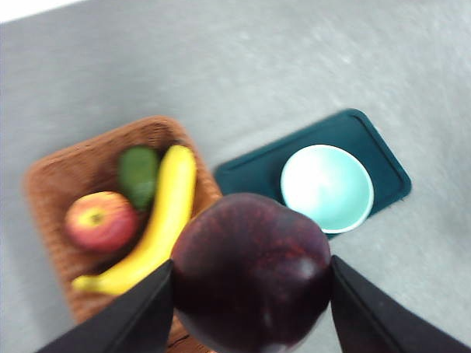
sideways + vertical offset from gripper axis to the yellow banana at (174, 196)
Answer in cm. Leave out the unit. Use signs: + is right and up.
[-9.5, -9.0]
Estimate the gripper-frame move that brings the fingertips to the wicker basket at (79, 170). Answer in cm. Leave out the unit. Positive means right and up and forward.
[-22.0, -7.1, 31.9]
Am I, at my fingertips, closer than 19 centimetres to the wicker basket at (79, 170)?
nope
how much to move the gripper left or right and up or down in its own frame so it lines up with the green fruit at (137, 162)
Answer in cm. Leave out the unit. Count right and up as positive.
[-14.1, -5.6]
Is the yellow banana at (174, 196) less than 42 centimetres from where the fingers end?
yep
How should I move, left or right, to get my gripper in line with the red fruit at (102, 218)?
left
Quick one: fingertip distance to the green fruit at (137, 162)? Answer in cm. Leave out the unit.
34.0
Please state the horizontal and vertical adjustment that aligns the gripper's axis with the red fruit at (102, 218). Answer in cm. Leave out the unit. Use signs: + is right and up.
[-16.8, -10.1]
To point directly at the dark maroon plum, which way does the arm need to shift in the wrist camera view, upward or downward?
up
